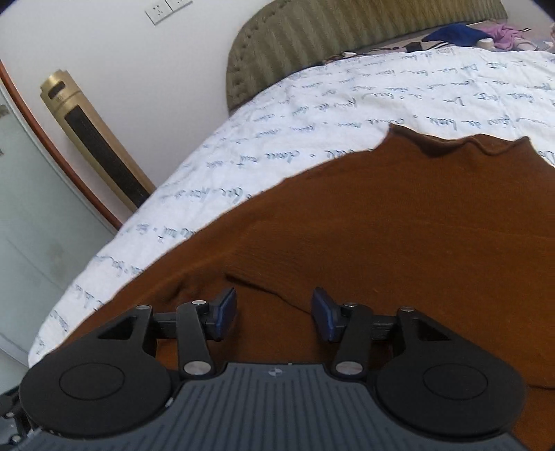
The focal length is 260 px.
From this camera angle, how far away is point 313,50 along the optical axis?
2.671ft

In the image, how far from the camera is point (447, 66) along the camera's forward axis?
310 mm

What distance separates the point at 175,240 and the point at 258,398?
27.7 cm

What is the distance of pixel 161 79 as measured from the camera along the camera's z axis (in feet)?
2.581

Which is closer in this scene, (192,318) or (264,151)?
(192,318)

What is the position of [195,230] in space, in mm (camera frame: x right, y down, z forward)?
(-91, -1, 292)

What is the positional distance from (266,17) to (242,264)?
96.2 cm

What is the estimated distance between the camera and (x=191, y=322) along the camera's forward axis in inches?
3.20

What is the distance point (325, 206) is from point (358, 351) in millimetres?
165

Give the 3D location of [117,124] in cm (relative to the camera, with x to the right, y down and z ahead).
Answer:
(-62.3, -42.9, 82.5)

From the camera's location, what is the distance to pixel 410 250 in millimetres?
149

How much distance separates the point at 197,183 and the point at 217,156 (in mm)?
66

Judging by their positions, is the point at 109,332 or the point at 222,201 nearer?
the point at 109,332

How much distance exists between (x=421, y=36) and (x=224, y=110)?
1005 mm

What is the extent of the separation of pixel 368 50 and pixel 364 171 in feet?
3.257

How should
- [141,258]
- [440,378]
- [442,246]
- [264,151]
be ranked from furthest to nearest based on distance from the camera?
1. [264,151]
2. [141,258]
3. [442,246]
4. [440,378]

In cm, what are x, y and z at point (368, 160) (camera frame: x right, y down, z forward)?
(9.2, -7.0, 23.4)

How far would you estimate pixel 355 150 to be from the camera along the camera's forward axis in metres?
0.265

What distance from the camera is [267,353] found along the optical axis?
150 mm

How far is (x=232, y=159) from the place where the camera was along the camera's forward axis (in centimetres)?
36.4

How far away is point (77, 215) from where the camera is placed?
32.37 inches

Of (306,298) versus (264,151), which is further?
(264,151)

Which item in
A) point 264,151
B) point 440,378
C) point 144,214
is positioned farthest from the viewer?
point 144,214
